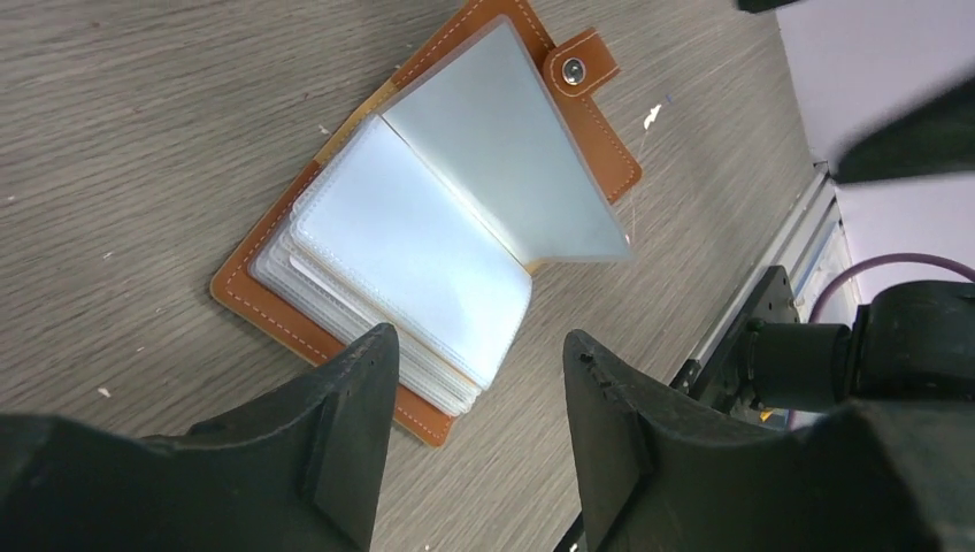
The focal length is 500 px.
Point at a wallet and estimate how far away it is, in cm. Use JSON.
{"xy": [461, 183], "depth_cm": 18.2}
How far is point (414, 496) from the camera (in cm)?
19.0
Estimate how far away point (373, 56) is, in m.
0.190
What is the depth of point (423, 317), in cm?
17.4
